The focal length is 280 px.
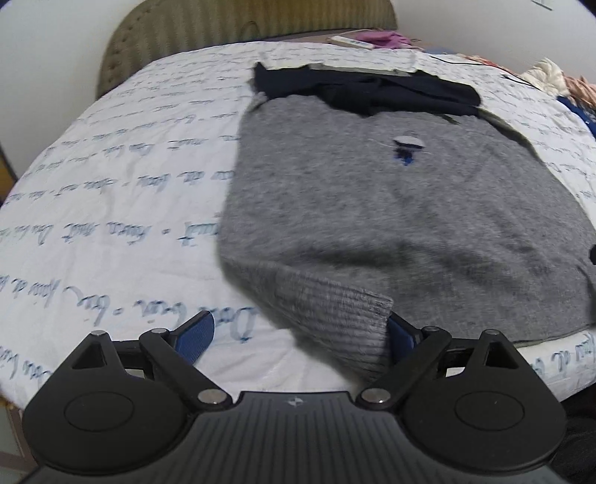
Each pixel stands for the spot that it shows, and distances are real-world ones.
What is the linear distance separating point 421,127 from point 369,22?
1768mm

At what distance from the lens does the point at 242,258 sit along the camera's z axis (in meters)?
0.166

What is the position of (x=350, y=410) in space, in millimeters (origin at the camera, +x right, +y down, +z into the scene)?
(12, 37, 54)

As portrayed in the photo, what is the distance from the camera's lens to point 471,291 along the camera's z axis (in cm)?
14.3

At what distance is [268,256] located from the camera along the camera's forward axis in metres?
0.167

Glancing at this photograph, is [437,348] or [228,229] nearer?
[437,348]

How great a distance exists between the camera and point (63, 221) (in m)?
0.202

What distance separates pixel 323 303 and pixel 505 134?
401mm

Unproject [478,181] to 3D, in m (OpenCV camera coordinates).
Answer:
(0.172, -0.062, 0.217)

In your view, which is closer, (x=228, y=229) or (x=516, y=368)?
(x=516, y=368)

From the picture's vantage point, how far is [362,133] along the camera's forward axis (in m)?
0.272

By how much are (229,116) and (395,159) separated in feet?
0.671

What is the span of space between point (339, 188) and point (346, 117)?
0.456 ft

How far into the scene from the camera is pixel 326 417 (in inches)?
2.07

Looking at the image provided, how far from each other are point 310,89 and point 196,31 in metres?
0.823

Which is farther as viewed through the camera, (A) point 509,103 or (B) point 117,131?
(A) point 509,103

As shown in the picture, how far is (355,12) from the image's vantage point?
1234 mm

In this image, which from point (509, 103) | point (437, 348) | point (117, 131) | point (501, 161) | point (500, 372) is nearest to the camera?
point (500, 372)

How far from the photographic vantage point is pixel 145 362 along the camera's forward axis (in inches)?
3.29

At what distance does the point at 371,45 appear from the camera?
0.815 m

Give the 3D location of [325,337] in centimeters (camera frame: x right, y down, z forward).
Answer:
(1.4, 4.3, 12.8)

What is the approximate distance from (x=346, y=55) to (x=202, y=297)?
65.8 cm

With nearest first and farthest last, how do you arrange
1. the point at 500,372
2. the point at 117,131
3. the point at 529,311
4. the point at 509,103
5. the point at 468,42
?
1. the point at 500,372
2. the point at 529,311
3. the point at 117,131
4. the point at 509,103
5. the point at 468,42
